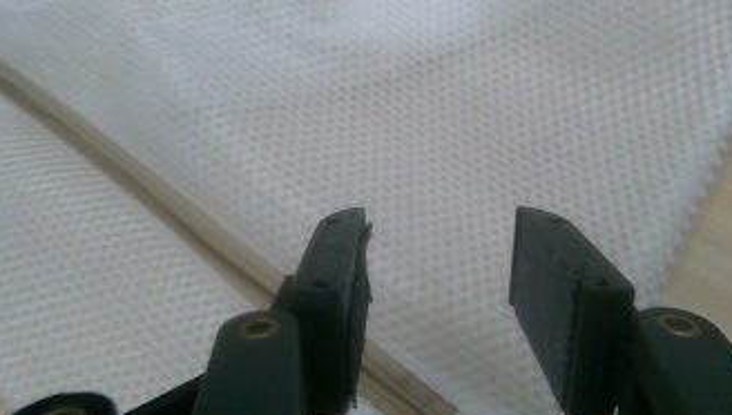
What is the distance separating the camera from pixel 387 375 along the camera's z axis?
0.492 ft

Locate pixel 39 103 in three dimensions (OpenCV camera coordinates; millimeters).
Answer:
(-150, -48, 232)

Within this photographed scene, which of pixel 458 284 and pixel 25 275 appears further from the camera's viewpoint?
pixel 25 275

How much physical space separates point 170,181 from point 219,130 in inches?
1.10

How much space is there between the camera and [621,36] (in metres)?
0.192

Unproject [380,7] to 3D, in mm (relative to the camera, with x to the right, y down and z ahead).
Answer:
(7, -89, 218)

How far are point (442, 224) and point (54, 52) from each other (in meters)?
0.208

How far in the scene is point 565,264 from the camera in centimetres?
7.8

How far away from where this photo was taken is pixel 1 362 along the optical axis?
0.177m

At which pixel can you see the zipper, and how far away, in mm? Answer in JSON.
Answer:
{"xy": [181, 215], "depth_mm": 190}

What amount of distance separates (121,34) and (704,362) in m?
0.259

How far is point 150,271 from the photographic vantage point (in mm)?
183

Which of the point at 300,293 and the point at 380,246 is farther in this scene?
the point at 380,246

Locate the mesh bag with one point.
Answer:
(460,92)

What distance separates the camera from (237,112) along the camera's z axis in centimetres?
20.4

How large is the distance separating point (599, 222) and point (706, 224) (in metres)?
0.035

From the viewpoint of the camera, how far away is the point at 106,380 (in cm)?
16.7

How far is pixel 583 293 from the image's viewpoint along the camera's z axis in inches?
2.82

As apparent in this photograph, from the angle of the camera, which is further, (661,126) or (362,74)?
(362,74)
